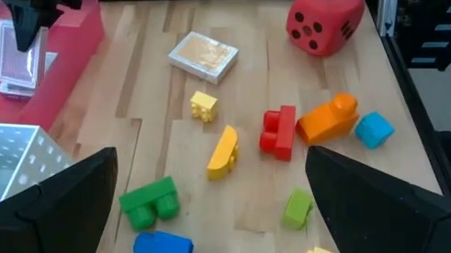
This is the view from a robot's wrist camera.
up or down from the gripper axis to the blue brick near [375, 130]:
down
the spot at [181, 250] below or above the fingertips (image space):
below
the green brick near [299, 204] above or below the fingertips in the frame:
below
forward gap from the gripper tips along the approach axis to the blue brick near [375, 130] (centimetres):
22.5
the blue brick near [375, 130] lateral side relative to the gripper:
right
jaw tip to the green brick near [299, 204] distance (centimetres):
24.0
